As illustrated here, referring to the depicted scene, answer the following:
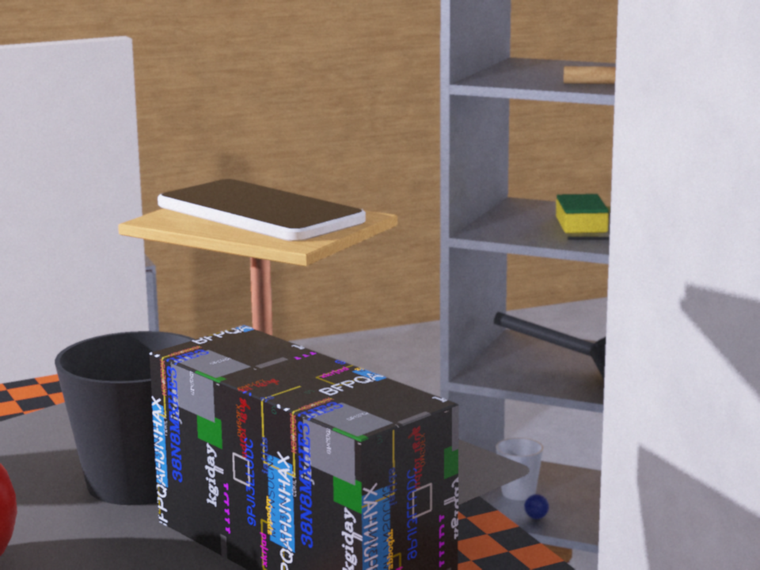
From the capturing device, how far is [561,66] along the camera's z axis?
239.6cm

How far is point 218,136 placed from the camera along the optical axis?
3.791 metres

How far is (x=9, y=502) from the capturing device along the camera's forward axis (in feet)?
2.633

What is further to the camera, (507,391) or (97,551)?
(507,391)

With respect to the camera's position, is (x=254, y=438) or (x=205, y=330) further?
(x=205, y=330)

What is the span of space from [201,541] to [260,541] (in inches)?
2.20

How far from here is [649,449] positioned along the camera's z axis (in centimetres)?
130.9

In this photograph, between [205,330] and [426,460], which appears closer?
[426,460]

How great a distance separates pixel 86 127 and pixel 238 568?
0.713 meters

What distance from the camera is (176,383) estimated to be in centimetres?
83.3

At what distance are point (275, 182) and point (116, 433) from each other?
3.023 m

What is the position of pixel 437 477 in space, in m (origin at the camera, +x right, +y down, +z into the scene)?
(0.029, 0.097, 0.772)

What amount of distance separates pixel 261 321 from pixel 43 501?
20.2 centimetres

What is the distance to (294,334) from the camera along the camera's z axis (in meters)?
4.016

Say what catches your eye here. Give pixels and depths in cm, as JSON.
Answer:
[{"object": "phone", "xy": [262, 209], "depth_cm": 101.0}, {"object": "cup", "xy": [114, 412], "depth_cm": 87.2}]

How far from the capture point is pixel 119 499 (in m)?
0.899

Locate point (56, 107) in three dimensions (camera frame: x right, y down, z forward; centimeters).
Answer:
(-30.0, -16.5, 142.2)

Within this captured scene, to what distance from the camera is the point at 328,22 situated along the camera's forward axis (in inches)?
150.15
